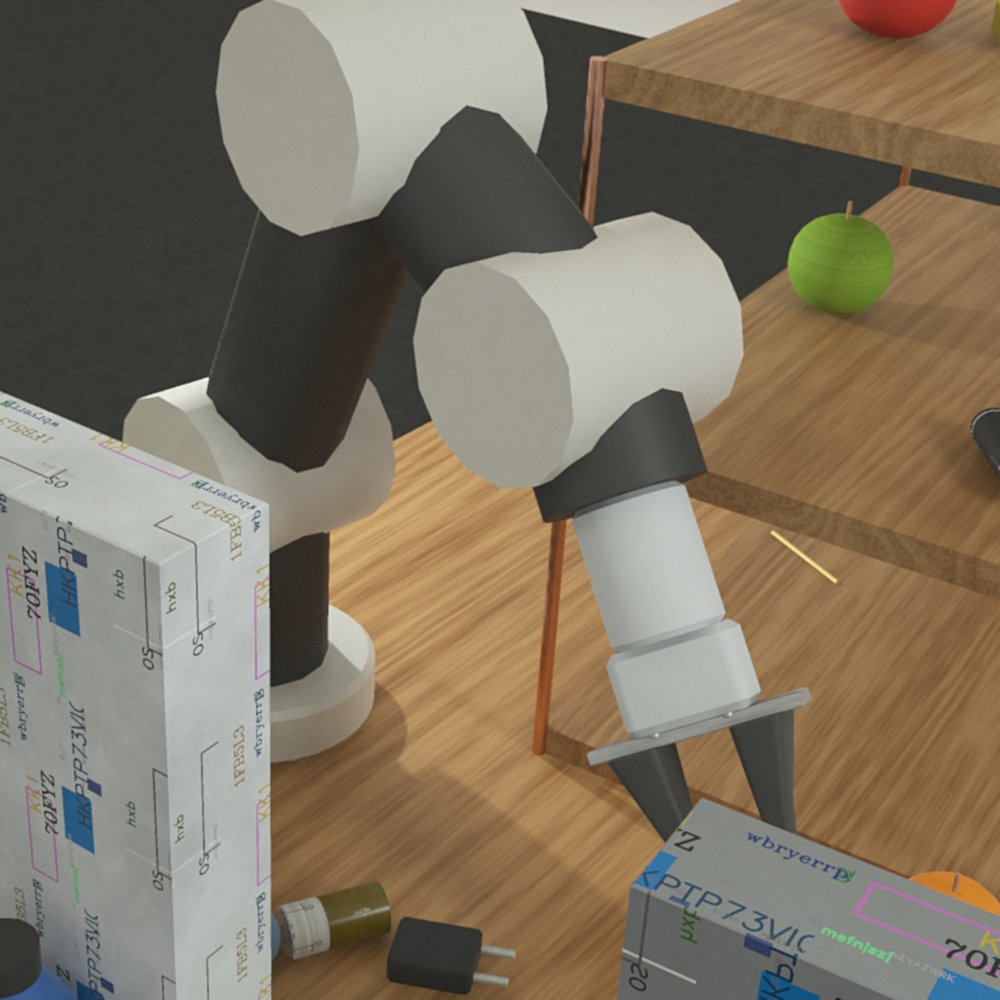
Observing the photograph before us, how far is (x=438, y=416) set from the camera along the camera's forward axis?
79.1 cm

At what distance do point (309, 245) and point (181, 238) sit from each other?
10.769 ft

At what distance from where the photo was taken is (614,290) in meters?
0.744

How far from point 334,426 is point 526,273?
7.93 inches

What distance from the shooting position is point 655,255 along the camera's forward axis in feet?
2.527

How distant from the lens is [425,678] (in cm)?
106.0

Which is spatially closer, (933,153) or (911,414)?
(933,153)

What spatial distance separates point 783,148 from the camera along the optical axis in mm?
4845

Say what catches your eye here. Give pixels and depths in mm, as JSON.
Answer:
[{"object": "battery", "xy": [333, 920], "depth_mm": 842}]

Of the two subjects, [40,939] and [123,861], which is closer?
[123,861]

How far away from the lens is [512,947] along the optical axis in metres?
0.865

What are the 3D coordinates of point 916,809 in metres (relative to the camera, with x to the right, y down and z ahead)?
(0.223, 0.166, 0.950)

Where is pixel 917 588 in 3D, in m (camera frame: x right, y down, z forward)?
(0.271, 0.057, 1.151)

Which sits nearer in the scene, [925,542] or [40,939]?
[40,939]

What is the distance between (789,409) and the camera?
937mm

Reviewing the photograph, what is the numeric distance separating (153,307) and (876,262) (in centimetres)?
279.2

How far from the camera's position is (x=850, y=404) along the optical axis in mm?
947

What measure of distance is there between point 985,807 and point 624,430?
0.352 m
